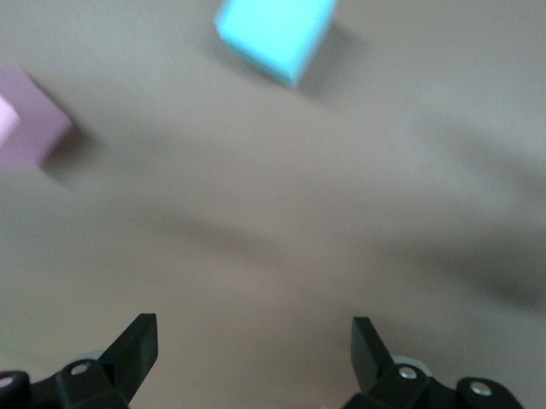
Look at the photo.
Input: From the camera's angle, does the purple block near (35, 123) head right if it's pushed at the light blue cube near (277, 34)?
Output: Yes.
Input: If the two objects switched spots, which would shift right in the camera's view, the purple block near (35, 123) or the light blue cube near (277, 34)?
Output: The purple block.
